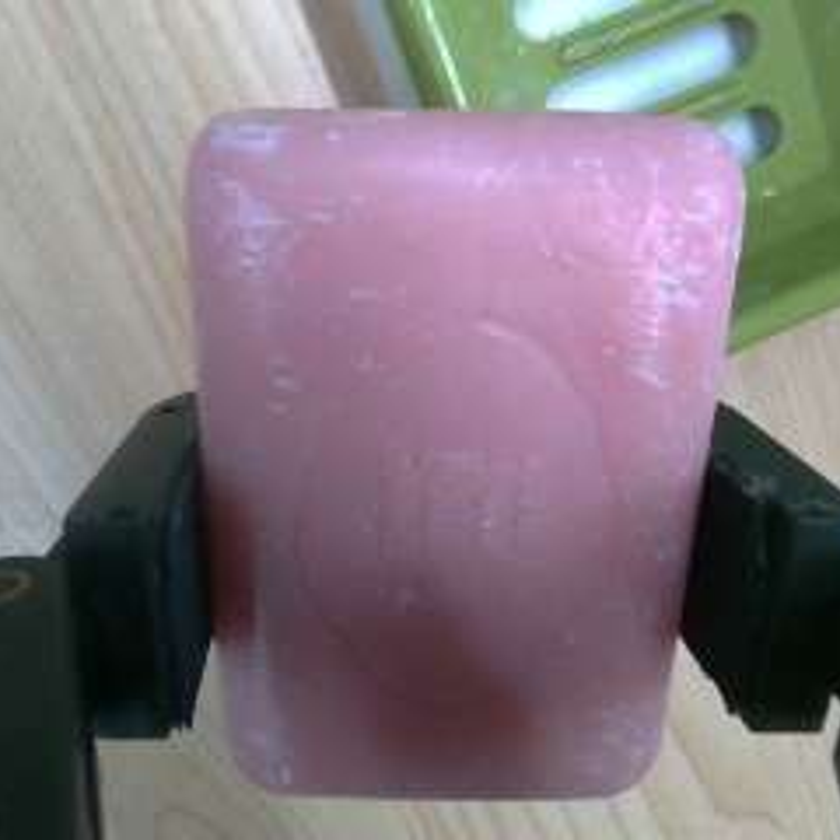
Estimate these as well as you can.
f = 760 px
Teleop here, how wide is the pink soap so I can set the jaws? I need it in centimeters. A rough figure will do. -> Roughly 4 cm.
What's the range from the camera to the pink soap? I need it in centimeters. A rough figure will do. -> The depth is 6 cm.
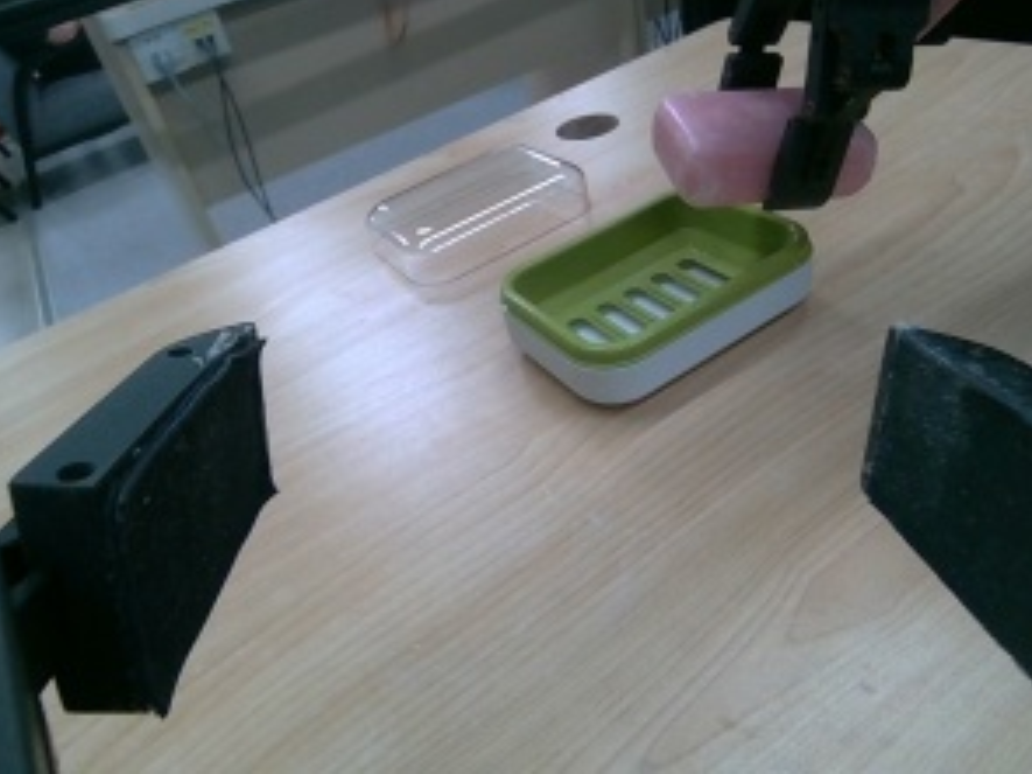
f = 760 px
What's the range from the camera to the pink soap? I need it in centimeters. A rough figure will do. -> The depth is 29 cm.
